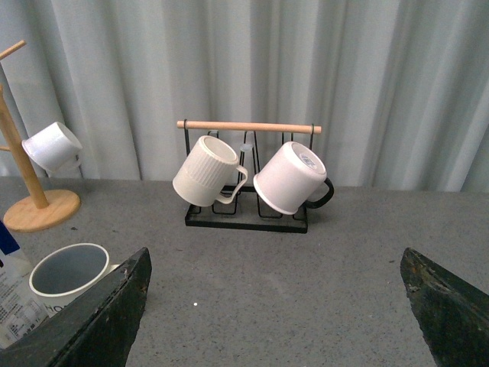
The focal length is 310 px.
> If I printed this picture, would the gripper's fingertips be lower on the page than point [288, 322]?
No
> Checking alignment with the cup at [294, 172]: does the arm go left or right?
Right
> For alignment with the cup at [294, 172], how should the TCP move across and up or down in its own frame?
Right 0.066 m / down 0.142 m
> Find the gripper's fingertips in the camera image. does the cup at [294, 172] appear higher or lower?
Higher
